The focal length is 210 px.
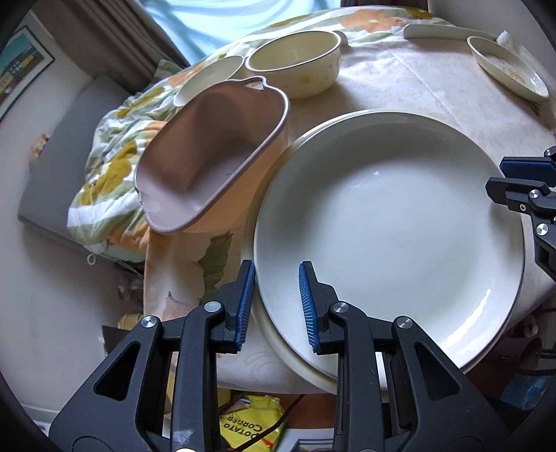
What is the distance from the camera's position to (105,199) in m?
0.58

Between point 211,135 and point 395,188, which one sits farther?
point 211,135

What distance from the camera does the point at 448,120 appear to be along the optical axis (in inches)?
6.56

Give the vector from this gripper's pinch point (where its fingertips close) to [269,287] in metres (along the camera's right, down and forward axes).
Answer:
(-0.004, 0.005, -0.018)

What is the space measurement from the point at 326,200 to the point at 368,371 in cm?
12.1

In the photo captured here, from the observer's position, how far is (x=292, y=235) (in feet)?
0.46

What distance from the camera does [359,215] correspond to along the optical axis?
146 mm

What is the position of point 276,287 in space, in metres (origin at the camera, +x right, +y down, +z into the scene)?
(0.000, 0.041, 0.115)

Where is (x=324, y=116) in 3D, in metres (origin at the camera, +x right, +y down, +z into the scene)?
(0.054, -0.111, 0.222)

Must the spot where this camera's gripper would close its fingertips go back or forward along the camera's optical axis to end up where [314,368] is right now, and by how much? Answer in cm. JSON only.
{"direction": "back", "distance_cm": 4.7}

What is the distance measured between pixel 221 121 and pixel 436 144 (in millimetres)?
229

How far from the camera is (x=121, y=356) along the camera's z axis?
0.148ft

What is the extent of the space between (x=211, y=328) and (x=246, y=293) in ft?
0.08

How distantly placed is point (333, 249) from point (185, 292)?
151 millimetres

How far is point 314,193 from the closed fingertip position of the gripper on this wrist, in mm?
60

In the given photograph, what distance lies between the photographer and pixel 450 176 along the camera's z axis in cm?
12.3

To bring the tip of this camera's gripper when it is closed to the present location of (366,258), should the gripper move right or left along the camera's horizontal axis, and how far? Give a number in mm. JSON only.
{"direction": "right", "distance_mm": 60}

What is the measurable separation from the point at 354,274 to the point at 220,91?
0.23 m

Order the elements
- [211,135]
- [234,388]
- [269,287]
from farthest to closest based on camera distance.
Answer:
[211,135]
[234,388]
[269,287]

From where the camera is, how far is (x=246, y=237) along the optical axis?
132 mm

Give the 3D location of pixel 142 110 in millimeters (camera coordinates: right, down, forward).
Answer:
(-660, -508, 813)

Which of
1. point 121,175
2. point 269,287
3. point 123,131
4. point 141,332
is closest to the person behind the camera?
point 141,332

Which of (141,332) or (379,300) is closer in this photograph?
(141,332)

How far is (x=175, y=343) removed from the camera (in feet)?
0.21

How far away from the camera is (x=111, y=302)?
2.501 feet

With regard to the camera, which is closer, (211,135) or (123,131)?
(211,135)

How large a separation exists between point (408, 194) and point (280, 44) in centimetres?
26.2
